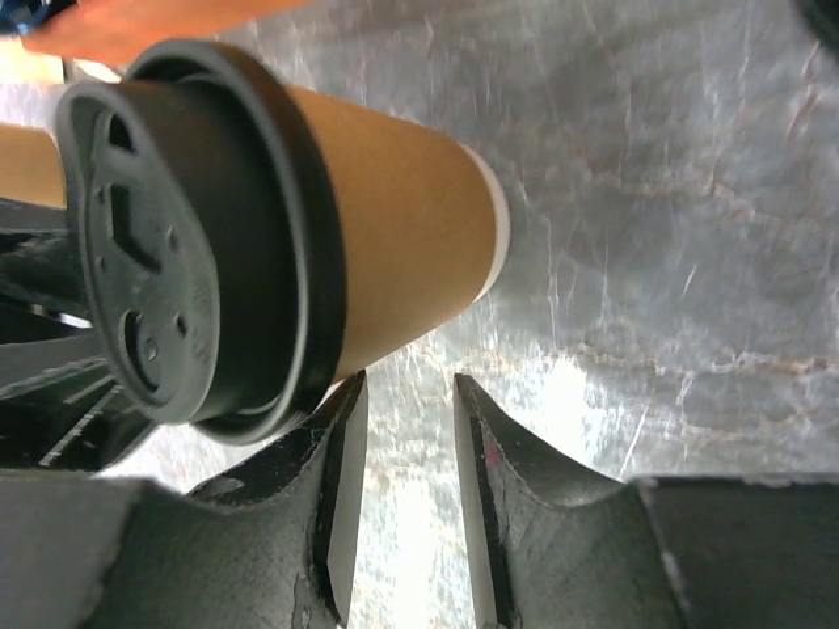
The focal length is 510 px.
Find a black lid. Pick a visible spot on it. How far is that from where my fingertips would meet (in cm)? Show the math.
Where the fingertips would meet: pixel (410, 387), depth ≈ 14.9 cm
Black lid: pixel (202, 215), depth ≈ 8.2 cm
Ahead = object depth − fingertip depth = 8.2 − 14.9 = -6.7 cm
Right of the fingertips ≈ -3.3 cm
Down from the fingertips ≈ -3.7 cm
Total distance = √(ahead² + right² + down²) = √((-6.7)² + (-3.3)² + (-3.7)²) = 8.3 cm
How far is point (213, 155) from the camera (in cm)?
8.5
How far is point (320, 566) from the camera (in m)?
0.078
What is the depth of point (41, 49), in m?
0.274
